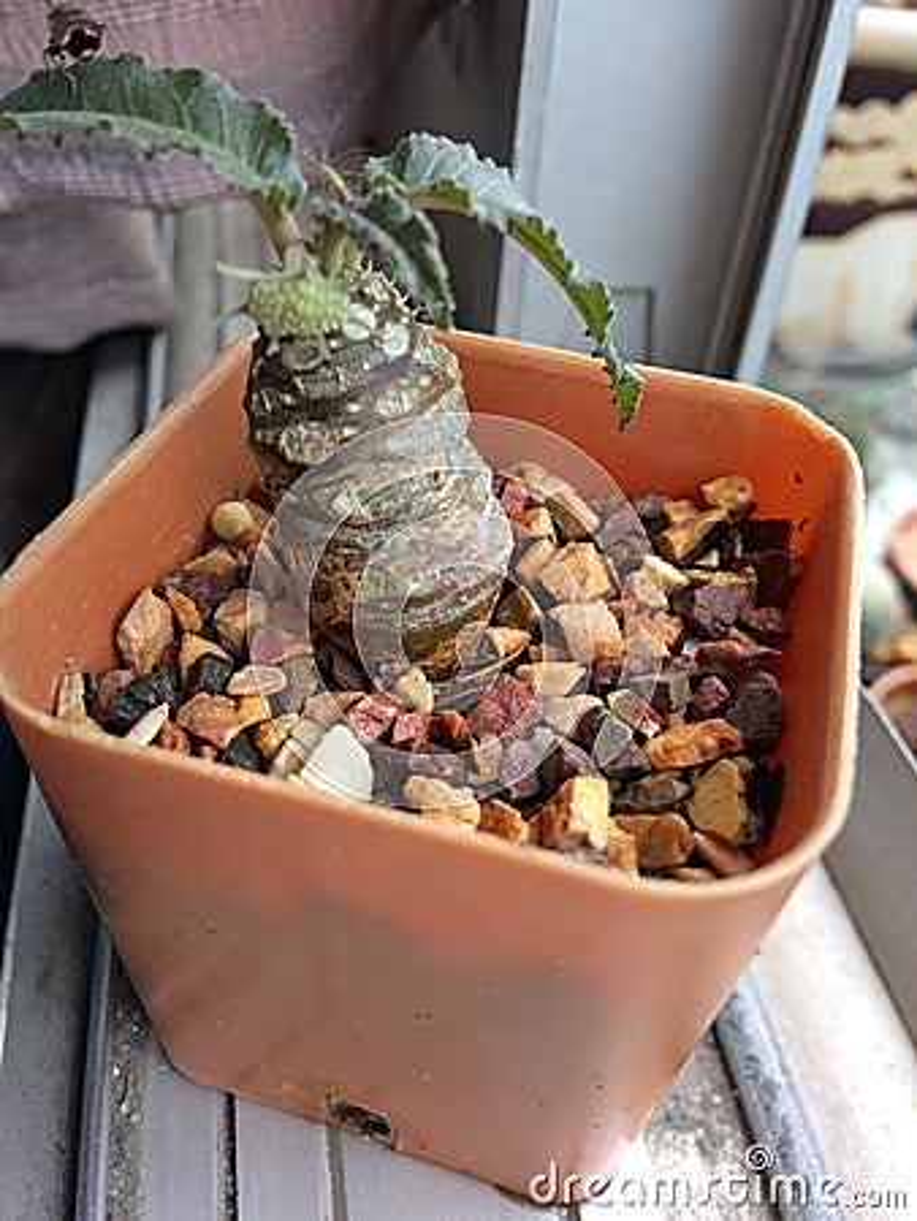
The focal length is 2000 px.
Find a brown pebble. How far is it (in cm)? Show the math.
Position in the image: (693, 744)
Edges: (647, 755), (739, 733)
Apparent span = √((739 − 647)² + (755 − 733)²) = 95 px
Real span ≈ 1.0 cm
Distance from the camera = focal length × real span / apparent span = 2000 × 1.0 / 95 = 21.1 cm
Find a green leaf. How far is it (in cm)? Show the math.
Position in the image: (511, 218)
Edges: (405, 139), (641, 378)
Apparent span = √((641 − 405)² + (378 − 139)²) = 336 px
Real span ≈ 3.2 cm
Distance from the camera = focal length × real span / apparent span = 2000 × 3.2 / 336 = 19.0 cm
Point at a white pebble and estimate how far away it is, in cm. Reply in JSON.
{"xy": [340, 766], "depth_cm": 20.9}
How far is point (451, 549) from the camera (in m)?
0.217
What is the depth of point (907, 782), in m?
0.267
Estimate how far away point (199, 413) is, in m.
0.233
